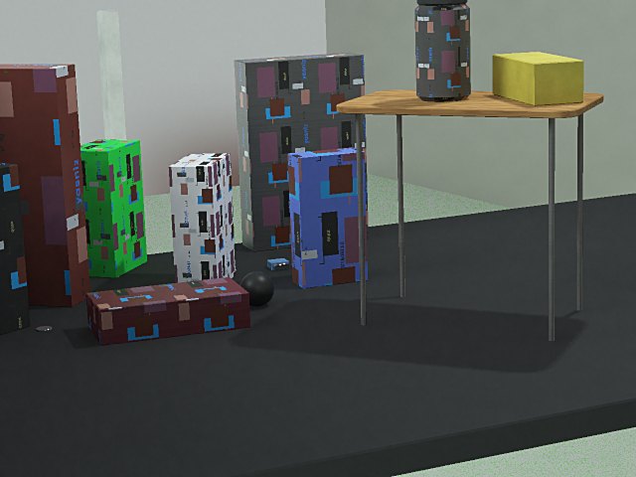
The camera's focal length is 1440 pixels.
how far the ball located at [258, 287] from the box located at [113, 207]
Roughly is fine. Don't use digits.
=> twenty-nine centimetres
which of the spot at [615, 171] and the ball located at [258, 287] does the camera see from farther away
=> the spot at [615, 171]
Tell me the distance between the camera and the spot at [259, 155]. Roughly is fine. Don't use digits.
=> two hundred five centimetres
